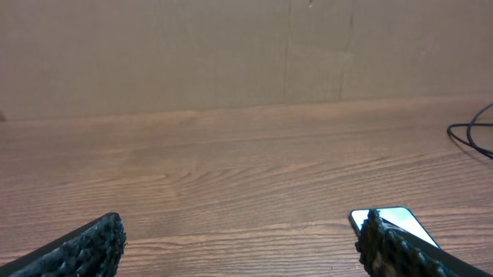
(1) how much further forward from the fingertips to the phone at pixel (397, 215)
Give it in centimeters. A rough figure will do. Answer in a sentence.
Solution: Measured along the approach axis, the fingertips are short of the phone at pixel (397, 215) by 16 cm.
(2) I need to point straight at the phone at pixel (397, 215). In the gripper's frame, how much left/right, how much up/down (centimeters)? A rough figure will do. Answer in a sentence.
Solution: To line the gripper up with the phone at pixel (397, 215) in its own frame, it should move 18 cm to the right and 14 cm down.
